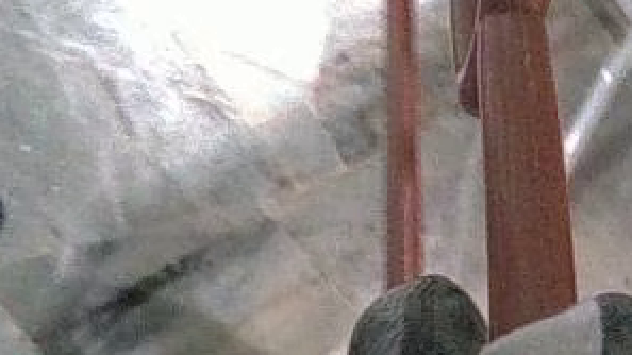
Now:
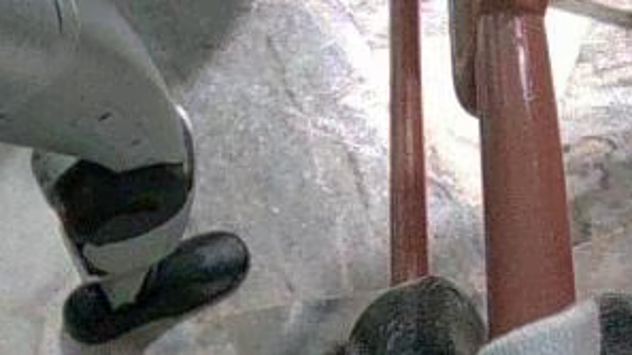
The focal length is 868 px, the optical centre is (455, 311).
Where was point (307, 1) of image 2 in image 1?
out of view
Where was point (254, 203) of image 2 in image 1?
out of view
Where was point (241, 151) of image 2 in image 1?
out of view
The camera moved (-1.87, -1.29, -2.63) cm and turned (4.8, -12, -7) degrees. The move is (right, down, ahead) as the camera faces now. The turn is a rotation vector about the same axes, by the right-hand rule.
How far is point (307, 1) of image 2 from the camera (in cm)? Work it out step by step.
Same point in image 1: out of view, so can't triangulate
Estimated depth: about 100.5 cm
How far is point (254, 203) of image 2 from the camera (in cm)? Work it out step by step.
Same point in image 1: out of view, so can't triangulate
Estimated depth: about 92.2 cm
